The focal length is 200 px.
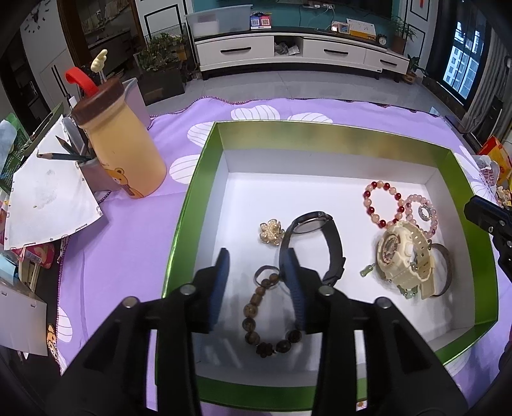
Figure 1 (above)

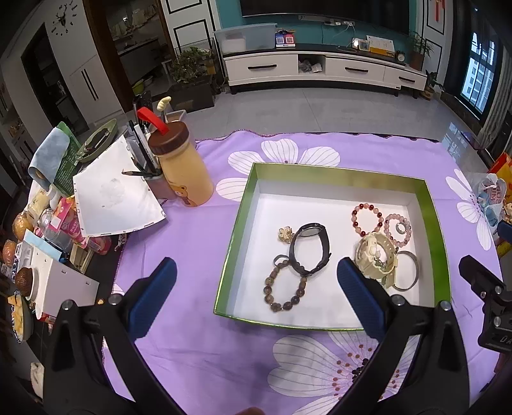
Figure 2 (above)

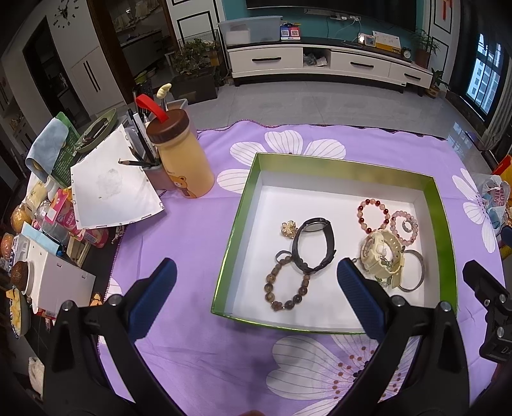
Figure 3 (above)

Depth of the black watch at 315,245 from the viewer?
25.3cm.
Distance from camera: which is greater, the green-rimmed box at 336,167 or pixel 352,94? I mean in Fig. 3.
Pixel 352,94.
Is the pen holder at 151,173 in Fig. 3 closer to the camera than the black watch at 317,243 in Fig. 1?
Nope.
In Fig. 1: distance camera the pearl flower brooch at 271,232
17.2cm.
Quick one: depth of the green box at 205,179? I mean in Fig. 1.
15.1cm.
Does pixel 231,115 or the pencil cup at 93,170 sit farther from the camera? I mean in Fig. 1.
Pixel 231,115.
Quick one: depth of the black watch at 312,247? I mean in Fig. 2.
26.8cm.
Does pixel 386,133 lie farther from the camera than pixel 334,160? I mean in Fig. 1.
Nope.
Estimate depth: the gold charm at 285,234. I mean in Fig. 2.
27.4cm.
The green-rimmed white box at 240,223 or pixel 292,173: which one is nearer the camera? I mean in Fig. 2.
The green-rimmed white box at 240,223.
